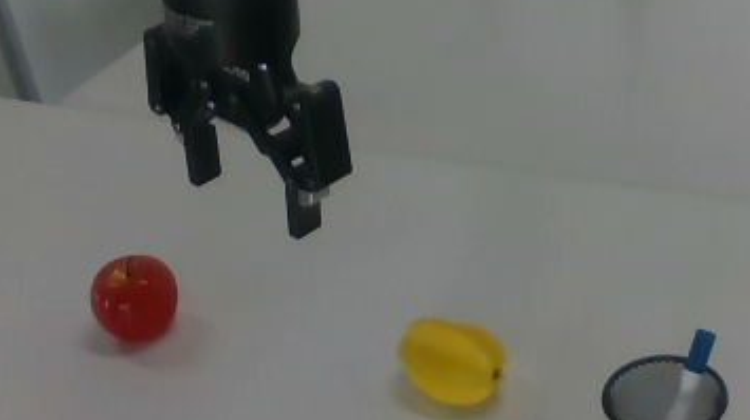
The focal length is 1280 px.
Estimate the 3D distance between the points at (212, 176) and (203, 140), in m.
0.028
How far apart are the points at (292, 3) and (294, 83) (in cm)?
4.5
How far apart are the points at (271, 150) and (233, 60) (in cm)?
6.0
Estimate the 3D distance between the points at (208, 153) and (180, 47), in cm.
11.8
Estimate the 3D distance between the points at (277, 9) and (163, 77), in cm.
11.8
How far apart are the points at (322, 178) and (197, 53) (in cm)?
9.7
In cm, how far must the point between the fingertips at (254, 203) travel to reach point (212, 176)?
4.4
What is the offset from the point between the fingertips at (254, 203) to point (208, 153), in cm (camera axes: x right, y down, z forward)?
-3.2, -3.3, 1.4
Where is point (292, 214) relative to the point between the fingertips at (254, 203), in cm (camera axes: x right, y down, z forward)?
2.9, 0.7, -4.2
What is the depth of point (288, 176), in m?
0.743
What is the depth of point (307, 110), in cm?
70.6
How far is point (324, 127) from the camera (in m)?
0.721
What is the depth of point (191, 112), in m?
0.772
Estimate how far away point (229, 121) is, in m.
0.761
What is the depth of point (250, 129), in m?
0.739
